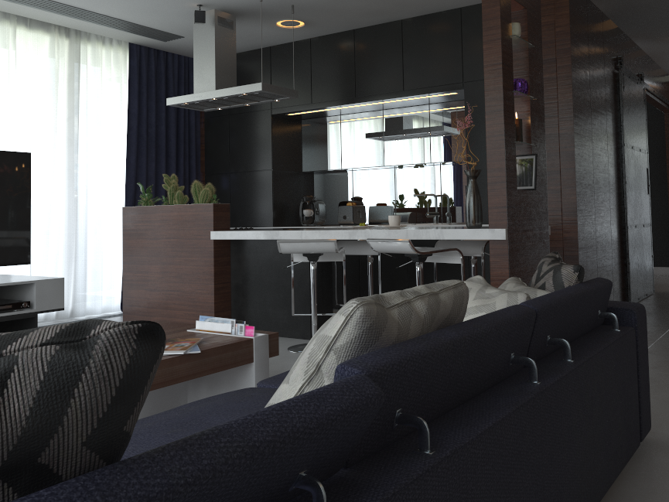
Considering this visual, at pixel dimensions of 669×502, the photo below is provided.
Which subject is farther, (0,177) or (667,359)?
(0,177)

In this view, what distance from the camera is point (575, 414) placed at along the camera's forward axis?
1.78 metres

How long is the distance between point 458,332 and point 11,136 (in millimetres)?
5232

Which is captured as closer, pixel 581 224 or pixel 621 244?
pixel 581 224

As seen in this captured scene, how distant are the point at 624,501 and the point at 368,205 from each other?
4971mm

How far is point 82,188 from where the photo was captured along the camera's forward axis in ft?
20.2

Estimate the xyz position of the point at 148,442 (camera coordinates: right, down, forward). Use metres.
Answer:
(-0.44, 0.45, 1.69)

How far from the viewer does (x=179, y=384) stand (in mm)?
3134

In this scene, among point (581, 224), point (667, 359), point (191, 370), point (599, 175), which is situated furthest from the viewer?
point (599, 175)

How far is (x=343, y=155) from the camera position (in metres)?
6.75

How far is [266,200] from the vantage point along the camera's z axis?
22.1 ft

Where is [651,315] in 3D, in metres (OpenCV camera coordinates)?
(2.56, 0.52, 5.54)

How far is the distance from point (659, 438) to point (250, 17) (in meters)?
4.49

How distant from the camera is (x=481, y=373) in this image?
151 centimetres

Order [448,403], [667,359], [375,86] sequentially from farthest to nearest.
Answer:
1. [375,86]
2. [667,359]
3. [448,403]

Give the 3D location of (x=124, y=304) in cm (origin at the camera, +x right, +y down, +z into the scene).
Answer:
(-171, 43, 566)

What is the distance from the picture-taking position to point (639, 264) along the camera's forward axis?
6393 millimetres

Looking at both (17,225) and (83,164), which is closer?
(17,225)

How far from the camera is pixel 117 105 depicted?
6397 millimetres

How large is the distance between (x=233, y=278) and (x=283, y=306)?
1.66 ft

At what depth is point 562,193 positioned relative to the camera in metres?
4.93

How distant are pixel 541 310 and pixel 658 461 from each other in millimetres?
967

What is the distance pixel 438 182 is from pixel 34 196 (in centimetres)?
355
